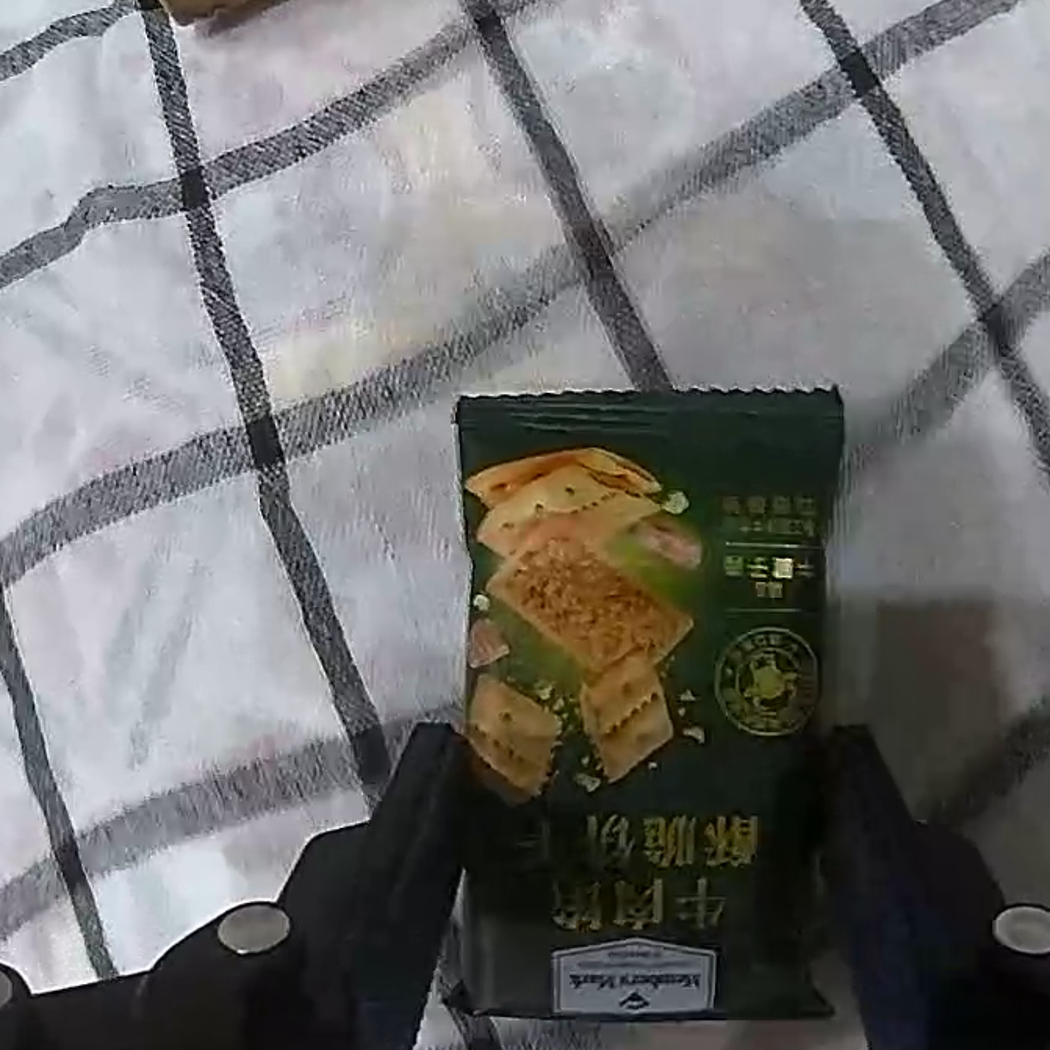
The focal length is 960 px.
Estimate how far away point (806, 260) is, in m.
0.148
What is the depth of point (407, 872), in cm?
8.9
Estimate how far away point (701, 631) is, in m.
0.117
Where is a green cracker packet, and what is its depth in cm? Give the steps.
Position in the image: (647, 540)
Endpoints: (467, 707), (817, 703)
Apparent size = √((817 - 467)² + (707 - 703)²) = 350 px
True size ≈ 4.3 cm
Depth = focal length · true size / apparent size = 960 · 4.3 / 350 = 11.8 cm
